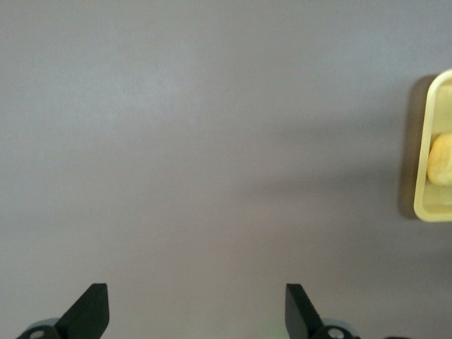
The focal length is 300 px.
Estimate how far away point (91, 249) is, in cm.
61.0
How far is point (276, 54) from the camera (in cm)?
50.7
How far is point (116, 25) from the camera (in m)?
0.501
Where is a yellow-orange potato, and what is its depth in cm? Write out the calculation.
Location: (446, 158)
Opposite edges: (444, 134), (444, 186)
Apparent size = 186 - 134 = 52 px
Real size ≈ 9.1 cm
Depth = focal length * real size / apparent size = 300 * 9.1 / 52 = 52.5 cm
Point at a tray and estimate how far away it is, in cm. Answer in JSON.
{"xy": [437, 211], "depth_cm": 54.7}
